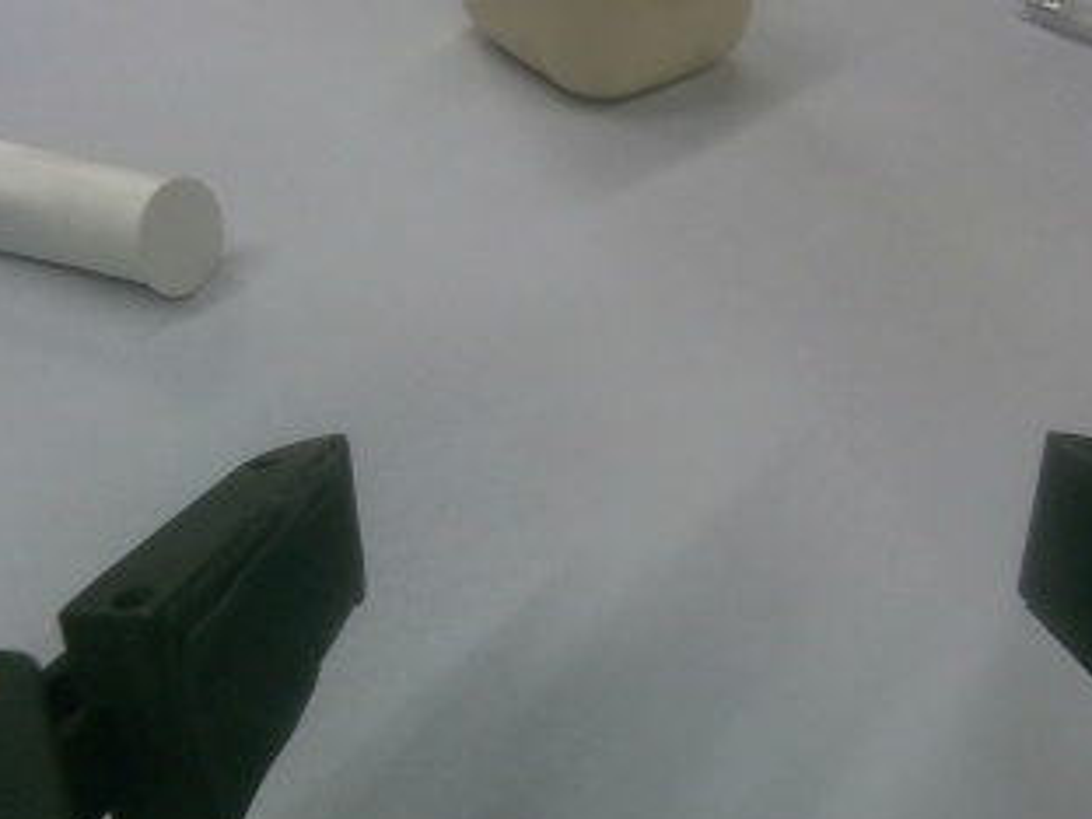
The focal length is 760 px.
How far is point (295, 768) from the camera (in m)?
0.115
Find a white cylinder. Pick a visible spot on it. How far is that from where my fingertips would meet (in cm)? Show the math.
Where the fingertips would meet: at (686, 463), depth: about 11.2 cm
White cylinder: at (43, 201), depth: about 16.0 cm
Ahead = object depth - fingertip depth = 16.0 - 11.2 = 4.8 cm
Right of the fingertips: about -13.2 cm
Down from the fingertips: about -5.3 cm
Total distance = sqrt(ahead^2 + right^2 + down^2) = sqrt(4.8^2 + (-13.2)^2 + (-5.3)^2) = 15.0 cm
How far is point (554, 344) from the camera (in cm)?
17.6
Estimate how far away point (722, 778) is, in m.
0.120
